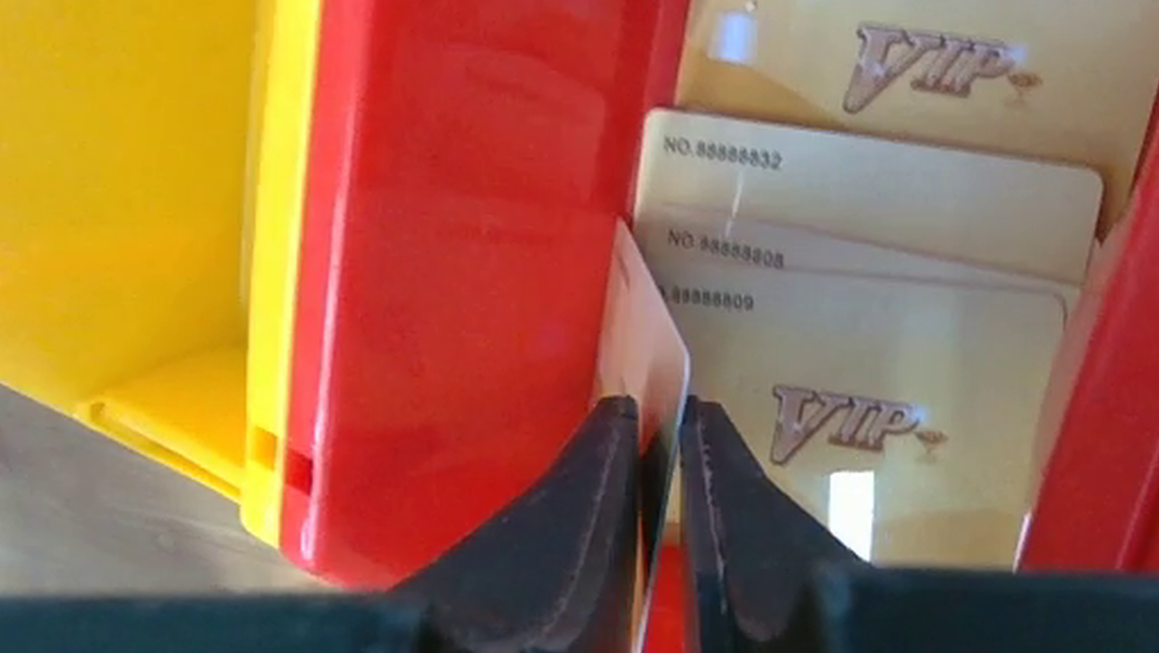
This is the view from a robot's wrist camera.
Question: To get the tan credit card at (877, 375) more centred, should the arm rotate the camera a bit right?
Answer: Yes

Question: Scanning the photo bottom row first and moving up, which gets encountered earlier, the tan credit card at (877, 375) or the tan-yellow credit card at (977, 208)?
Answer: The tan credit card

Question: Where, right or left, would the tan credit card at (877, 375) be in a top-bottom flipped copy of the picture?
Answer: Right

